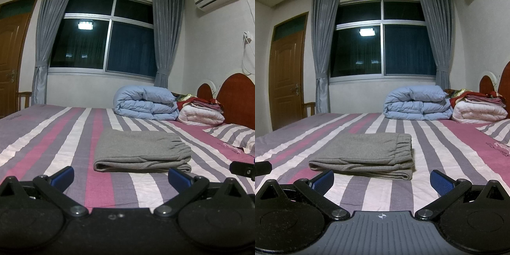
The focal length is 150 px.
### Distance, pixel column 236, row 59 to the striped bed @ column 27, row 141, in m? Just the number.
1.787

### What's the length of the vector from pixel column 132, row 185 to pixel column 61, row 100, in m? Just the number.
1.804

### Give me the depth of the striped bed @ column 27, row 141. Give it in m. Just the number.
0.444

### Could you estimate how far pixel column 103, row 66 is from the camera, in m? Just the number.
1.879

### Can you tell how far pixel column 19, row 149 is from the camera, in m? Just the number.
0.374

